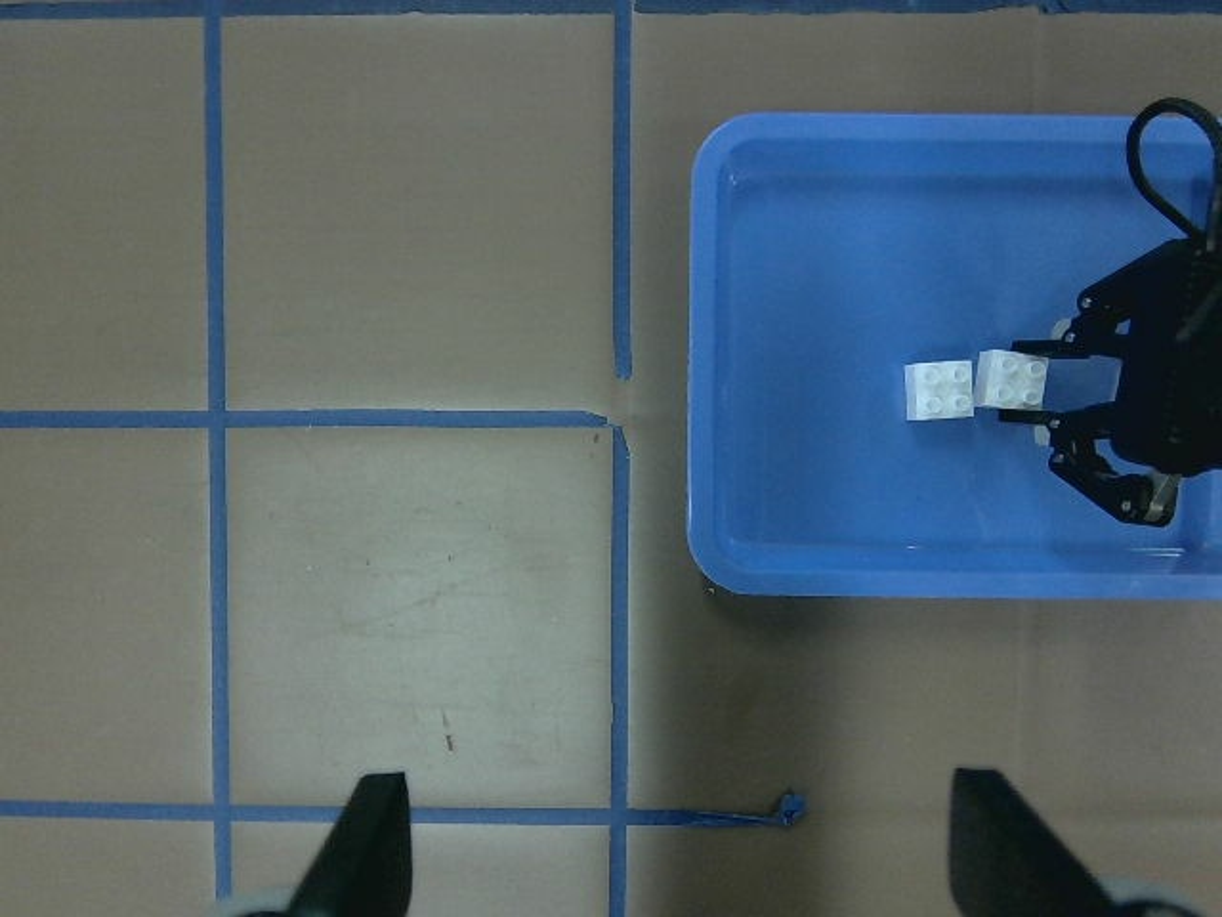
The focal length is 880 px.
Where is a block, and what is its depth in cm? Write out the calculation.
Pixel: (936, 386)
Endpoints: (905, 392), (970, 389)
Apparent size = √((970 - 905)² + (392 - 389)²) = 65 px
Physical size ≈ 3.6 cm
Depth = focal length · physical size / apparent size = 880 · 3.6 / 65 = 48.7 cm
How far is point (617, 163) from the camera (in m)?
0.519
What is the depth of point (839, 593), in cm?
49.1
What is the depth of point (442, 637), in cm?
53.5
